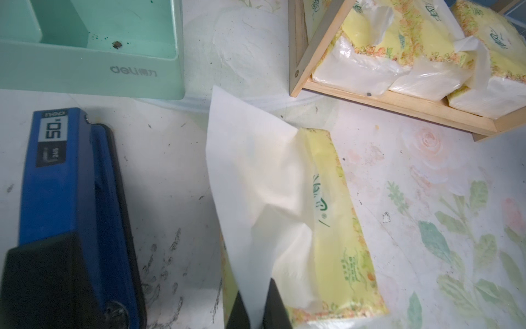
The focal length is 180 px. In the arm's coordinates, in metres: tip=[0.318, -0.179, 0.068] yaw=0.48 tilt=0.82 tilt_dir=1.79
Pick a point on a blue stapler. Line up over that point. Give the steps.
Blue stapler: at (65, 185)
Spot straight below the gripper: (257, 280)
Error right in the image ≈ -0.101 m
Error up in the image ≈ 0.045 m
Image right, in the arm's axes = (cos(yaw), sin(yaw)) = (cos(0.48), sin(0.48)) = (0.887, 0.462)
Image up, in the arm's axes = (-sin(yaw), cos(yaw)) = (-0.462, 0.887)
Move = error right · image right + error up · image up = -0.101 · (0.887, 0.462) + 0.045 · (-0.462, 0.887) = (-0.110, -0.007) m
New position = tip + move = (0.318, -0.179) + (-0.110, -0.007) = (0.208, -0.186) m
Distance to move = √((-0.110)² + (-0.007)²) = 0.110 m
Lined up before moving (within 0.02 m)? 0.110 ≥ 0.02, so no
